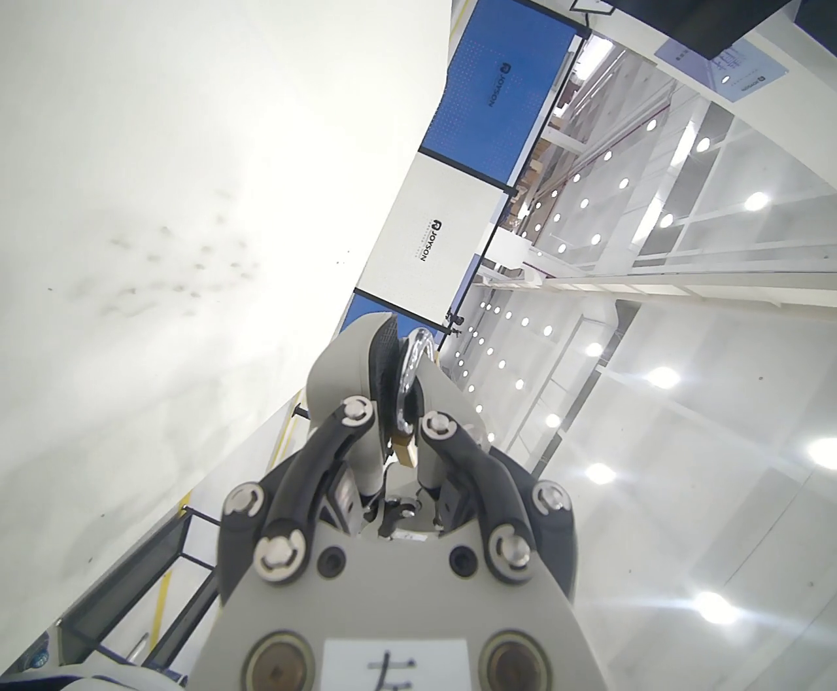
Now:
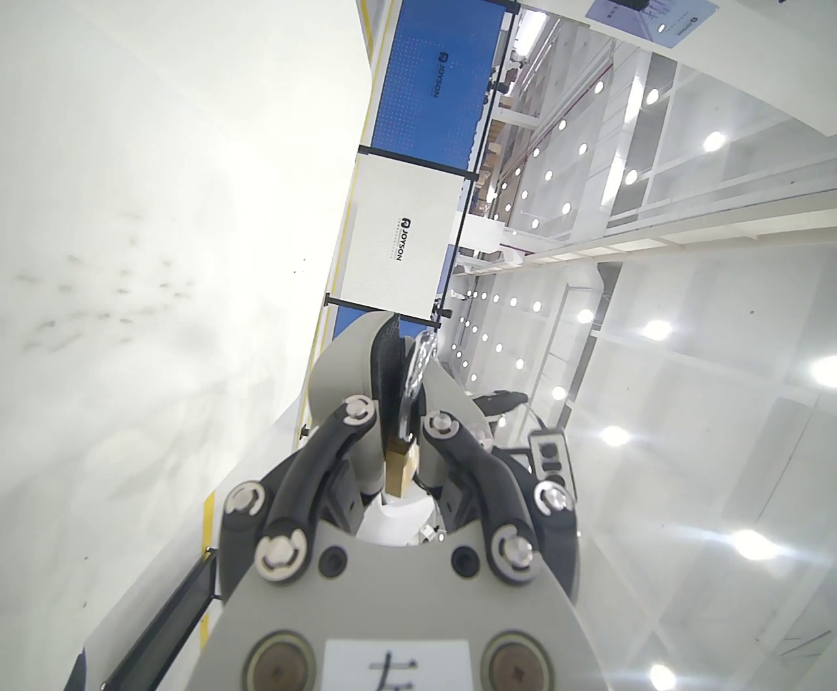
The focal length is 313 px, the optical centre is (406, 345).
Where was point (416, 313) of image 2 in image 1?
[429, 316]
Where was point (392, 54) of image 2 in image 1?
[455, 56]
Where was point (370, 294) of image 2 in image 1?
[389, 289]
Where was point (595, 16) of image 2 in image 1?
[663, 56]
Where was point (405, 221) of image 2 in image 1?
[436, 223]
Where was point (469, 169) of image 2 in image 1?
[509, 183]
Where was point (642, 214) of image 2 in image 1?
[670, 259]
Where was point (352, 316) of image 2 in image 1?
[365, 306]
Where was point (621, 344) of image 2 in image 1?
[624, 384]
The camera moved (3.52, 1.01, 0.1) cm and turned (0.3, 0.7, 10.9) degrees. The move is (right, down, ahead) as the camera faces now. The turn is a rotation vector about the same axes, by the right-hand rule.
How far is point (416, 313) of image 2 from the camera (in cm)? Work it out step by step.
In image 1: (429, 316)
Lens distortion: small
With the camera's turn undone = (429, 316) rotated by (-0.3, -0.7, -10.9) degrees = (419, 314)
Parallax in x = 419 - 416 = 3 px, too small to triangulate
Depth ≈ 316.4 cm
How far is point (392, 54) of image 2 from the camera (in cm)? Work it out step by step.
In image 1: (455, 56)
Lens distortion: too large to triangulate
Depth ≈ 260.9 cm
